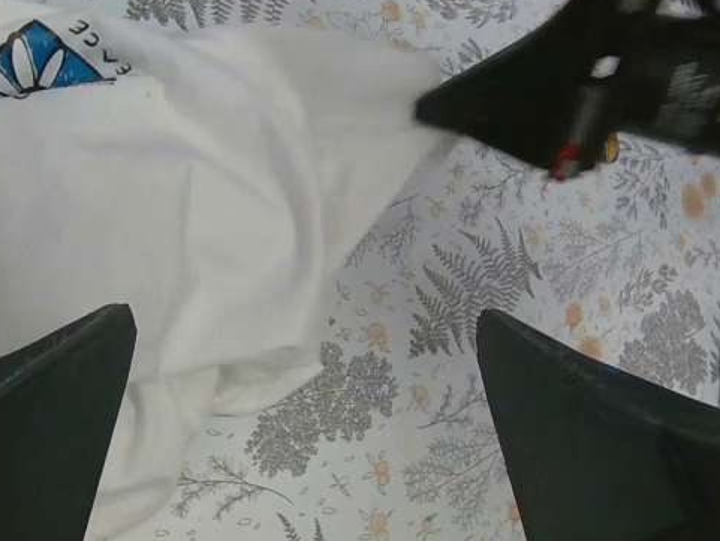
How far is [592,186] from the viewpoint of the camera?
0.569m

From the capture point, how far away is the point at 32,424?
92 millimetres

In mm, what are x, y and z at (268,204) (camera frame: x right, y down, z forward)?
(-50, -36, 317)

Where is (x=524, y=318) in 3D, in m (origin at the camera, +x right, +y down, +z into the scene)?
(0.136, 0.040, 0.504)

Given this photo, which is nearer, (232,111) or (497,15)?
(232,111)

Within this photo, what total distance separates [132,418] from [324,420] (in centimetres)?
14.3

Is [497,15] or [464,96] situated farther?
[497,15]

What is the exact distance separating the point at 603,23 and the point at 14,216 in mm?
269

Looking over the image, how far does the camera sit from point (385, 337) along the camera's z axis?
0.428 metres

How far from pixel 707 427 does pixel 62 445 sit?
0.338ft

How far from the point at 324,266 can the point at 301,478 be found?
0.148 meters

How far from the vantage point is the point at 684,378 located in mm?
620

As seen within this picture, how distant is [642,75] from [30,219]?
270 millimetres

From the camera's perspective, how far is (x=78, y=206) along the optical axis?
0.252m

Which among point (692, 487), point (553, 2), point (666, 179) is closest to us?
point (692, 487)

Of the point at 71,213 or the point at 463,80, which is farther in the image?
the point at 463,80

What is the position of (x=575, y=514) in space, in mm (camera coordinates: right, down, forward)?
(35, 40, 100)

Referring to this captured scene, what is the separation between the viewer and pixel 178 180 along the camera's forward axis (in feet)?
0.933

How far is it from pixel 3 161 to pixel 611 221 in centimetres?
51.9

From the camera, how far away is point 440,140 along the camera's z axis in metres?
0.364

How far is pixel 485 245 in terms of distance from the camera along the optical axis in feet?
1.600

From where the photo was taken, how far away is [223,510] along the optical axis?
35.4 centimetres

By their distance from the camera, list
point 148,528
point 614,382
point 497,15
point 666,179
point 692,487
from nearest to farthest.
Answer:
point 692,487 < point 614,382 < point 148,528 < point 497,15 < point 666,179
